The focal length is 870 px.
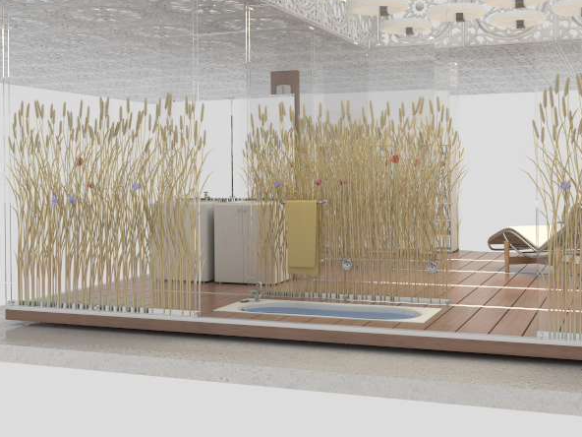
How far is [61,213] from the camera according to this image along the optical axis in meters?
7.09

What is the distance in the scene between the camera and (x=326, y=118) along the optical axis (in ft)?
24.8

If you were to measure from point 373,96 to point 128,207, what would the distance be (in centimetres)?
226

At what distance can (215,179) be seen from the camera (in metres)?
9.31

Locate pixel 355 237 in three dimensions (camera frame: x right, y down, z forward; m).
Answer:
(0.55, 0.16, 7.51)

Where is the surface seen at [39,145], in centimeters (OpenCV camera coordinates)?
(-208, -61, 713)

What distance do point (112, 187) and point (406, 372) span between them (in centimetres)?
280

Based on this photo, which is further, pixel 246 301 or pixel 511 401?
pixel 246 301

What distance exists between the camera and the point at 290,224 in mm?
7625

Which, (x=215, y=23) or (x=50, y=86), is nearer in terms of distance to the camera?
(x=50, y=86)

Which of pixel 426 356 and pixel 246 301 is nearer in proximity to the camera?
pixel 426 356

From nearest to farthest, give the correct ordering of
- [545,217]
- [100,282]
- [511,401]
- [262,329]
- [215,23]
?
[511,401]
[545,217]
[262,329]
[100,282]
[215,23]

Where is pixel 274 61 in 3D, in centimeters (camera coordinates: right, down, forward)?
(-14, -139, 769)

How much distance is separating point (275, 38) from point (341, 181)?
55.2 inches

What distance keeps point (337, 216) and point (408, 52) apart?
4.94 ft

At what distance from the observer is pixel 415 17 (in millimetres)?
7225

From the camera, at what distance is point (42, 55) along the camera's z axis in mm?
7076

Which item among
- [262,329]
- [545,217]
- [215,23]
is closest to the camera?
[545,217]

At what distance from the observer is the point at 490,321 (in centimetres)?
650

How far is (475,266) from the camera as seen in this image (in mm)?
10235

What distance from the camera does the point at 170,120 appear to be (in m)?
6.68

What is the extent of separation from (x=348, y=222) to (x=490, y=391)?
2.56m

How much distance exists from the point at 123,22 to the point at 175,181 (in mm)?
1341
